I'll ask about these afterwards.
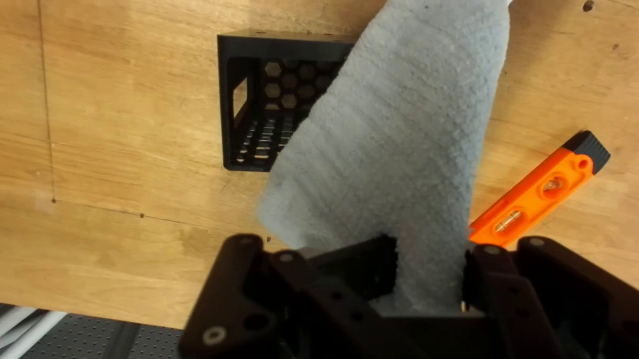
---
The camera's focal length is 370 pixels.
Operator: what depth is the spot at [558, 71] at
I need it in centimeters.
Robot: 34.2 centimeters
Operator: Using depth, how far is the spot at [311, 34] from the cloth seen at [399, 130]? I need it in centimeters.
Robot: 21.0 centimeters
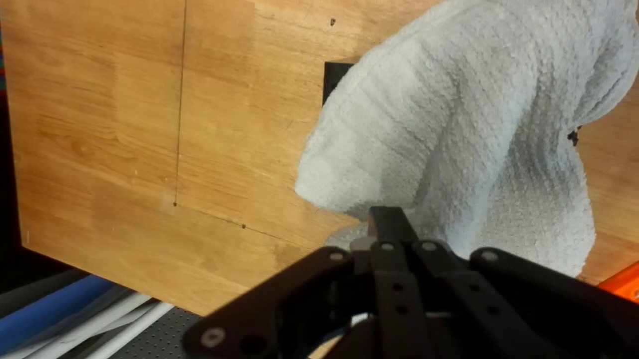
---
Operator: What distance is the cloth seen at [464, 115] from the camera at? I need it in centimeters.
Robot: 15.5 centimeters
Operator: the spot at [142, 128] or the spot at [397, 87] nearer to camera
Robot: the spot at [397, 87]
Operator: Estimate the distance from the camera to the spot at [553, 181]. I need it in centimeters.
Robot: 16.8 centimeters
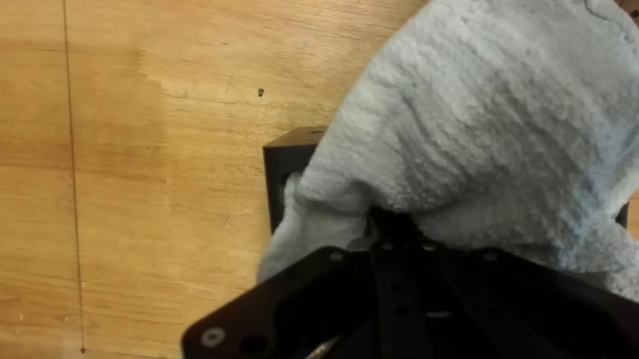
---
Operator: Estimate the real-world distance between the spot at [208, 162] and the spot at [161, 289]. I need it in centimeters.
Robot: 11.3 centimeters
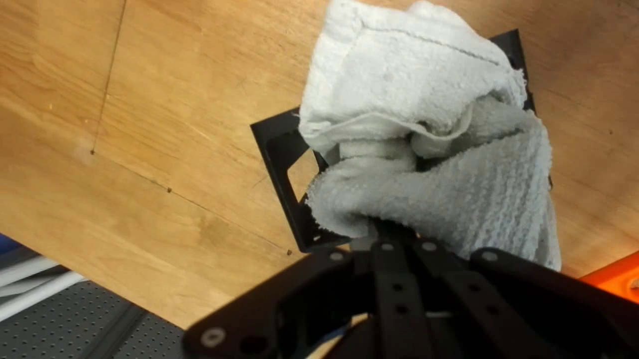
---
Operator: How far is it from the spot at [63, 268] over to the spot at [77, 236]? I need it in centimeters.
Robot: 56.8 centimeters
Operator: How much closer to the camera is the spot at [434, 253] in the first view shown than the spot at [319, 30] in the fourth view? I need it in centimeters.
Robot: 17.4 centimeters
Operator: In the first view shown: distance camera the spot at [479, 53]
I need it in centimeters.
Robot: 13.4 centimeters
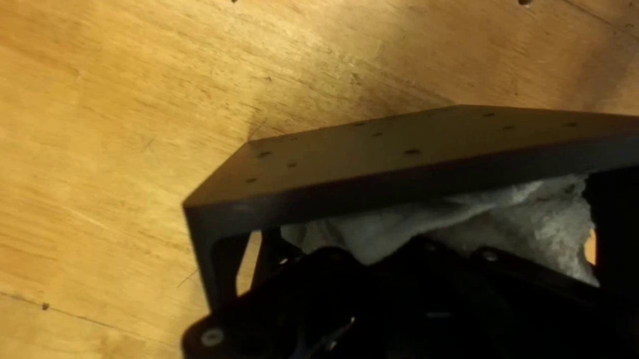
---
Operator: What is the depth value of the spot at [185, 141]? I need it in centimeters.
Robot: 22.3 centimeters
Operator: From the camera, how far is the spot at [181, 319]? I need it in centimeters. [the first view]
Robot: 44.1 centimeters
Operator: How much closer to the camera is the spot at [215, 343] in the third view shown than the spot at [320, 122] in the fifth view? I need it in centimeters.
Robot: 14.1 centimeters
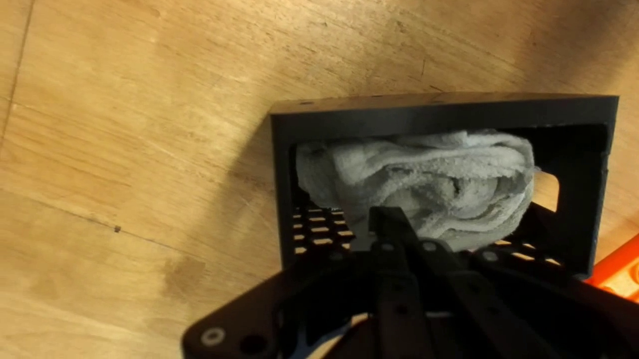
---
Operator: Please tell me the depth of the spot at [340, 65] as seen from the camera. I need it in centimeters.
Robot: 25.6 centimeters
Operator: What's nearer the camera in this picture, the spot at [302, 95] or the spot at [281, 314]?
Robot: the spot at [281, 314]
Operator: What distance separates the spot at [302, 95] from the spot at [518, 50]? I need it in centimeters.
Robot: 15.9 centimeters
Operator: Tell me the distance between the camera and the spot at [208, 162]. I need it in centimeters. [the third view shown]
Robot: 27.5 centimeters
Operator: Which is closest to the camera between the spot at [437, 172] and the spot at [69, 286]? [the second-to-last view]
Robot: the spot at [437, 172]
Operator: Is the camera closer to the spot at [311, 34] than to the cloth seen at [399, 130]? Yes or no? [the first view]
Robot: no
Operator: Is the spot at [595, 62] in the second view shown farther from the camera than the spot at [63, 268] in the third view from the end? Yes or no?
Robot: no
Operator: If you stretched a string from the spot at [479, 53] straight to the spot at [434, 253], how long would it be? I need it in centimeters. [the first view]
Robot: 7.4 centimeters
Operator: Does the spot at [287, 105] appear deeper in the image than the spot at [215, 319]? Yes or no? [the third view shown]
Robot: yes
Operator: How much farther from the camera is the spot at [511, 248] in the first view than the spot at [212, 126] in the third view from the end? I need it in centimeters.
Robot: 6.8 centimeters
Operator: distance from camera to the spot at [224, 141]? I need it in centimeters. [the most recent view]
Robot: 26.2 centimeters
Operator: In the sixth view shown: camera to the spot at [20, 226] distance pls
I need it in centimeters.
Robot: 26.4 centimeters
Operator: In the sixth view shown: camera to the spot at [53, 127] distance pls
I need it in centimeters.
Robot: 25.0 centimeters
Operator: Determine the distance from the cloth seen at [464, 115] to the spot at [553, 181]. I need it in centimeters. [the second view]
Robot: 5.6 centimeters
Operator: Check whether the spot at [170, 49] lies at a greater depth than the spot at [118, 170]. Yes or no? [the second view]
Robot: no
